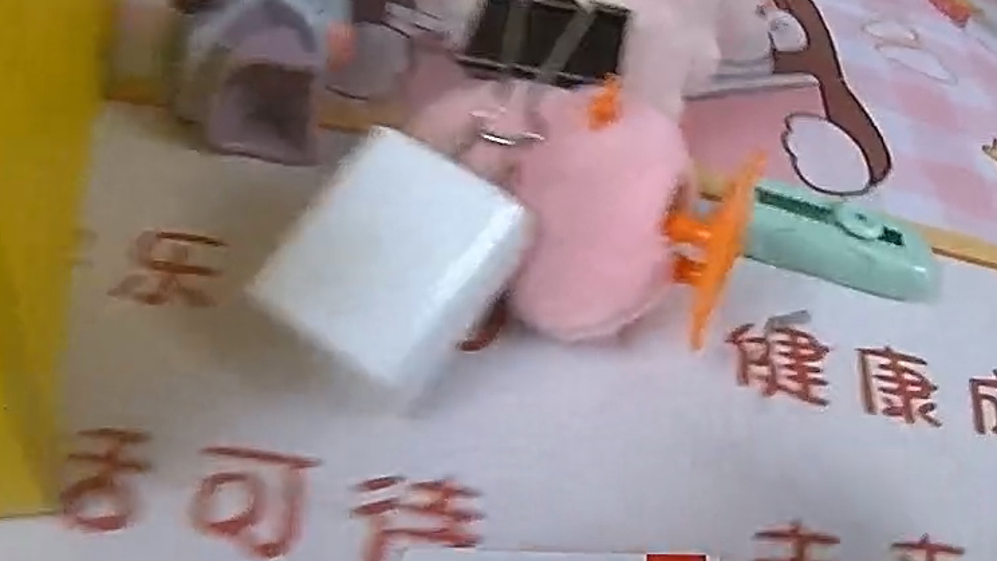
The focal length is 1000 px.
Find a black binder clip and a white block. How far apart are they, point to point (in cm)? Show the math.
Black binder clip: pixel (550, 38), depth ≈ 24.5 cm
White block: pixel (387, 269), depth ≈ 20.8 cm
Offset in the image plane ≈ 7.4 cm
Depth offset = 24.5 − 20.8 = 3.7 cm
Total distance = √(offset in the image plane² + depth offset²) = √(7.4² + 3.7²) = 8.3 cm
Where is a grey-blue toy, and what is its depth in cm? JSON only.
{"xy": [264, 56], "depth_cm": 24.2}
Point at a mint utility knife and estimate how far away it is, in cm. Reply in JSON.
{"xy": [843, 245], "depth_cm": 28.2}
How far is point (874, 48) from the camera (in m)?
0.40
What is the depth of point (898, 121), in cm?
36.2
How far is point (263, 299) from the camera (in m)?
0.21
